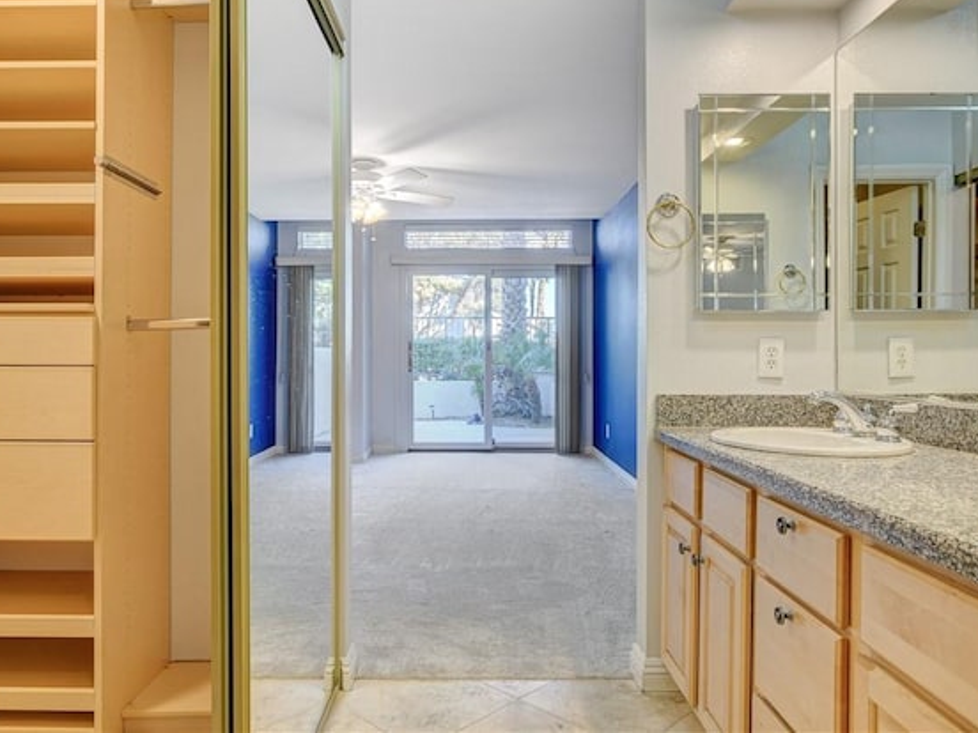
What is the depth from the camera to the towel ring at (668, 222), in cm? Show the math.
Opposite edges: (670, 192), (670, 250)
True size across the view ≈ 18.9 cm
Size in pixels = 250 − 192 = 58 px
Focal length ≈ 610 px
Depth = focal length × true size ÷ size in pixels = 610 × 18.9 ÷ 58 = 198.8 cm
